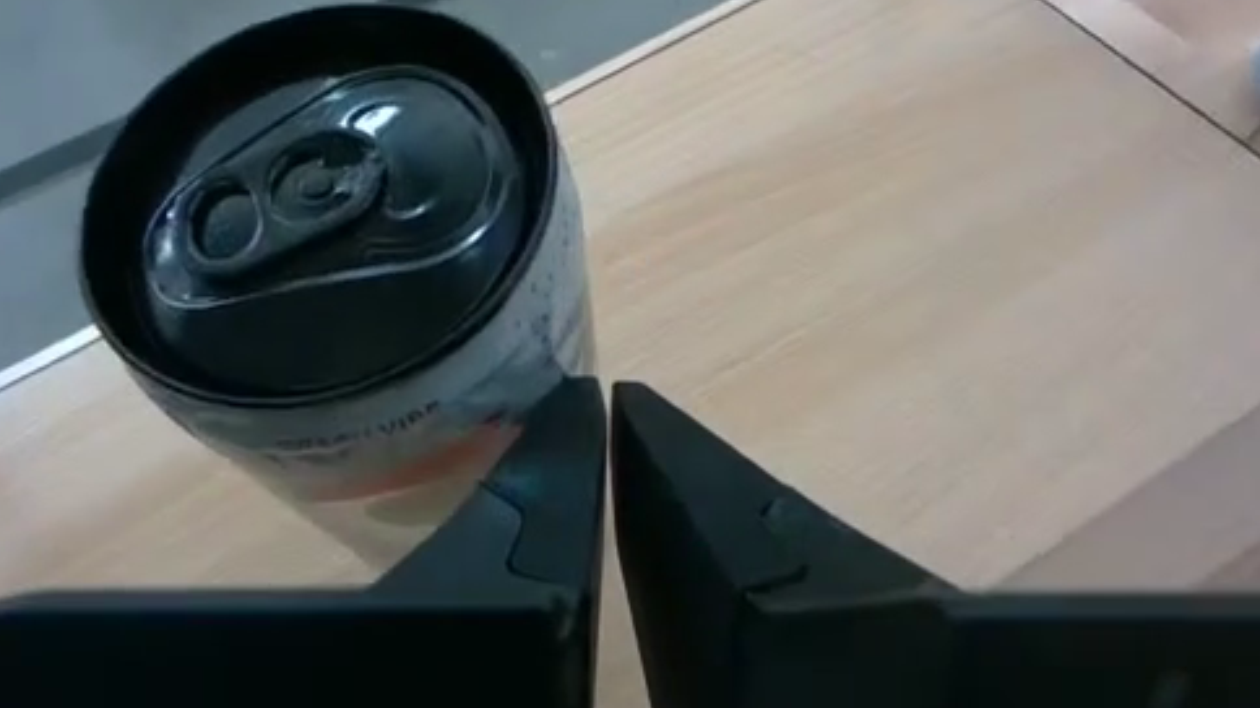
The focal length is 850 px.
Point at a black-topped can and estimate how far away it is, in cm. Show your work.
Pixel: (324, 287)
Edge pixels: (181, 425), (526, 74)
Size in pixels = sqrt((526 - 181)^2 + (425 - 74)^2) = 492 px
Actual size: about 5.9 cm
Depth = focal length * actual size / size in pixels = 850 * 5.9 / 492 = 10.2 cm
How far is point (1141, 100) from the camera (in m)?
0.270
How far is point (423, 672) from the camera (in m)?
0.035
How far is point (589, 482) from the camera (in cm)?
7.5
